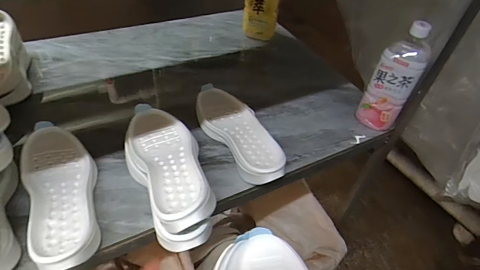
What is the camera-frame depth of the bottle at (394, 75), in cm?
63.1
